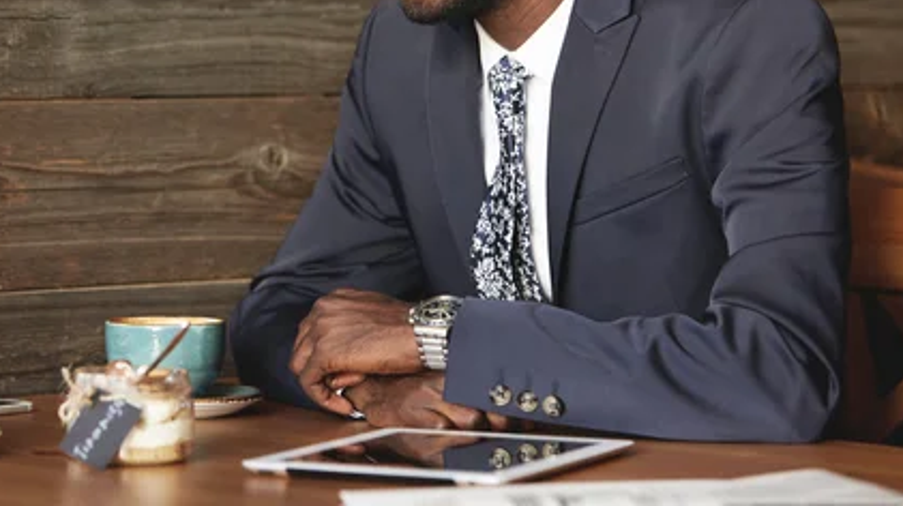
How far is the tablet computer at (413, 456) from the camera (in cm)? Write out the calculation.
Edge pixels: (243, 466), (631, 441)
Physical size: about 28.3 cm
Size in pixels = sqrt((631 - 243)^2 + (466 - 441)^2) = 389 px
Focal length: about 3180 px
Depth = focal length * physical size / size in pixels = 3180 * 28.3 / 389 = 231.3 cm
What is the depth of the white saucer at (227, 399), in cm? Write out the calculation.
Edge pixels: (192, 405), (261, 394)
Physical size: about 5.7 cm
Size in pixels = sqrt((261 - 192)^2 + (405 - 394)^2) = 70 px
Depth = focal length * physical size / size in pixels = 3180 * 5.7 / 70 = 258.9 cm
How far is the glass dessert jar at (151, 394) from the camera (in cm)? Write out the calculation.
Edge pixels: (57, 413), (194, 413)
Physical size: about 10.0 cm
Size in pixels = 194 - 57 = 137 px
Depth = focal length * physical size / size in pixels = 3180 * 10.0 / 137 = 232.1 cm
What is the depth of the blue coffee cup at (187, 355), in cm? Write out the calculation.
Edge pixels: (105, 354), (224, 354)
Physical size: about 9.6 cm
Size in pixels = 224 - 105 = 119 px
Depth = focal length * physical size / size in pixels = 3180 * 9.6 / 119 = 256.5 cm
